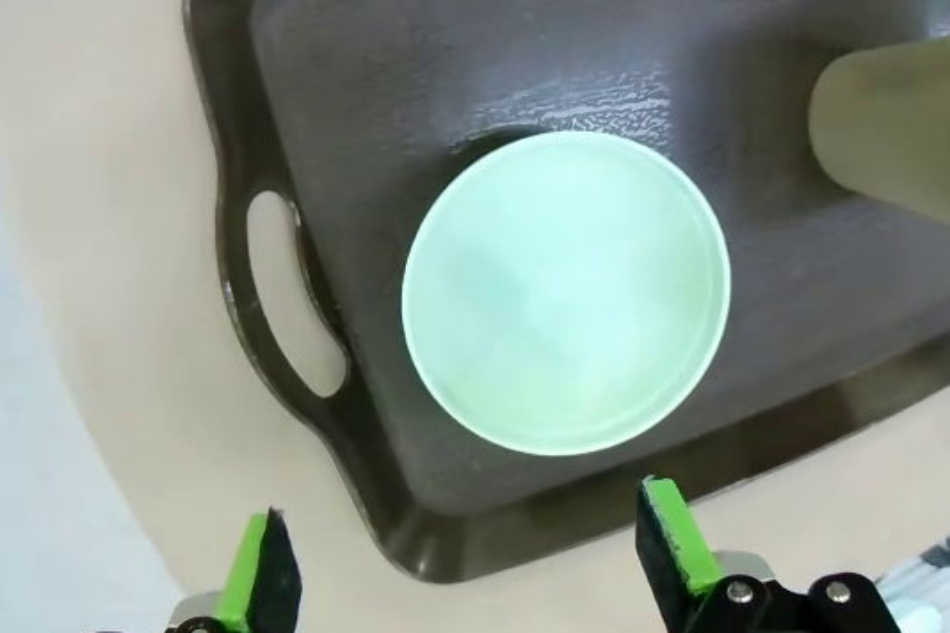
Query: Measure the width of the bowl from the image. No need to be exact. Don't use digits.
Result: Eleven centimetres
Query: The bowl — depth? No need to be exact. Don't use digits.
Result: Twenty-five centimetres
